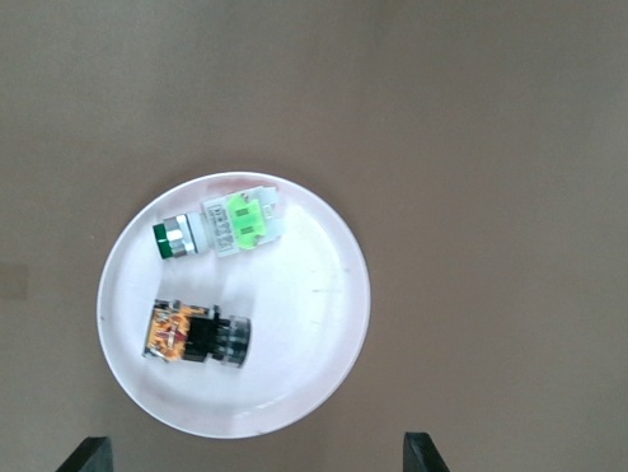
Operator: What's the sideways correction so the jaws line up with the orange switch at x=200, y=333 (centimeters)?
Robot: 4.8 cm left to line up with the orange switch at x=200, y=333.
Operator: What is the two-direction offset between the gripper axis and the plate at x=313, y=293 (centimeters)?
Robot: In gripper coordinates, pointing the fingers straight at the plate at x=313, y=293 calls for a shift of 2.6 cm right and 2.1 cm up.
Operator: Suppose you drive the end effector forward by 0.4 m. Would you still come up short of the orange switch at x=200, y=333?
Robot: No.
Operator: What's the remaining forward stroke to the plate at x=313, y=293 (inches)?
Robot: Approx. 7.8 in.
